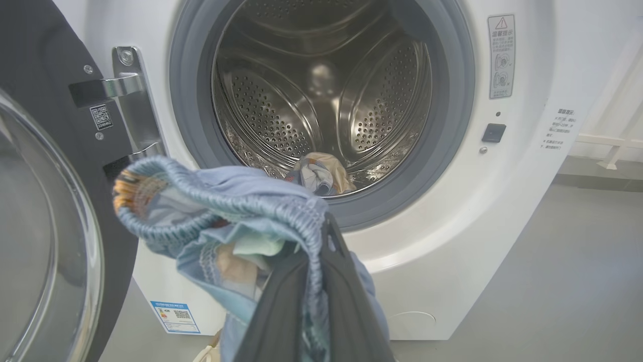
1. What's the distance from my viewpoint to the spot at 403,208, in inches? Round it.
about 14 in
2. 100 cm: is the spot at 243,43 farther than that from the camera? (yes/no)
no
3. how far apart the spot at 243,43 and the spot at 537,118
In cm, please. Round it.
about 52 cm
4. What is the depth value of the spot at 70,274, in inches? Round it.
about 7 in
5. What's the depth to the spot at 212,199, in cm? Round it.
about 9 cm
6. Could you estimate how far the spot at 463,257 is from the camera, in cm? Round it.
about 36 cm
